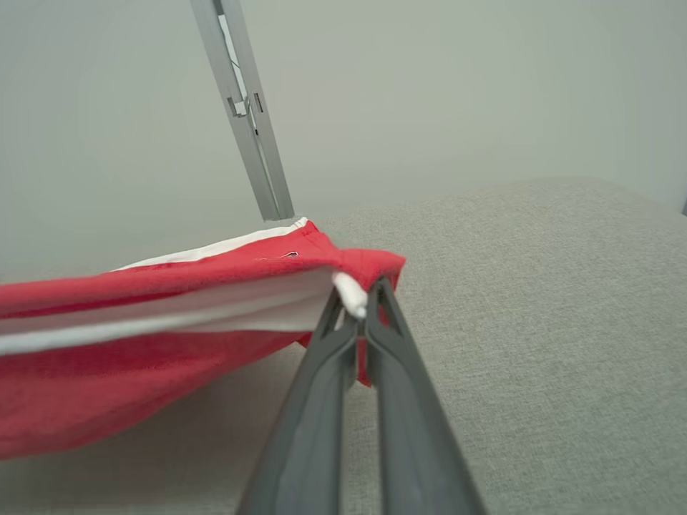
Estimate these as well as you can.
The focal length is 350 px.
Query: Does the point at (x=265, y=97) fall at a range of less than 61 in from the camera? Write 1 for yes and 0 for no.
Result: 1
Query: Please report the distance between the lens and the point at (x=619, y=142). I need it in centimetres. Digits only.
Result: 73.9
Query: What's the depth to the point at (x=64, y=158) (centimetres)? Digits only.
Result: 73.6
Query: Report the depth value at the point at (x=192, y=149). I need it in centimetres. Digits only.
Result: 73.4
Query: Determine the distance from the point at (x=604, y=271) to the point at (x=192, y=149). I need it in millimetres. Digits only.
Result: 732
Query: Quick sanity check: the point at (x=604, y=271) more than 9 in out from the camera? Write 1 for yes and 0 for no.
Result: 1
